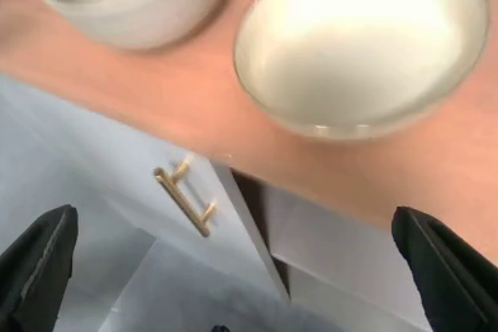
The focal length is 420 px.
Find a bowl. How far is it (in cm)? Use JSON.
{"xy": [351, 63], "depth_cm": 29.5}
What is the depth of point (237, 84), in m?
0.33
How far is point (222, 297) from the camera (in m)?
1.04
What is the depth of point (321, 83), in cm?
29.7
